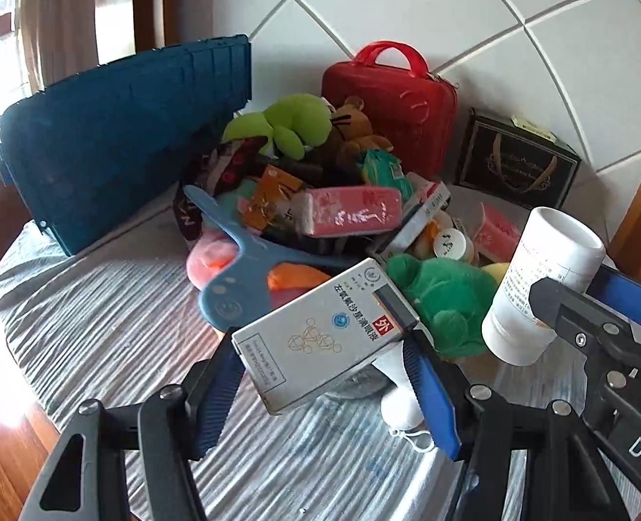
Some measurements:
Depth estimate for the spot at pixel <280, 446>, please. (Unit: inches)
It's roughly 9 inches from the lens.

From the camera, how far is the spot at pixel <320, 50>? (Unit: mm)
It's about 651 millimeters away.

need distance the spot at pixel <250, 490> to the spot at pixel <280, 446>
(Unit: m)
Roughly 0.05 meters.

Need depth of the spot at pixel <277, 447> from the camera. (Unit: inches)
Approximately 9 inches.

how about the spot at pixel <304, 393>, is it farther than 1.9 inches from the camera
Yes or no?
Yes.

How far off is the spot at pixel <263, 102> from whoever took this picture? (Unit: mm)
I'd estimate 817 millimeters.

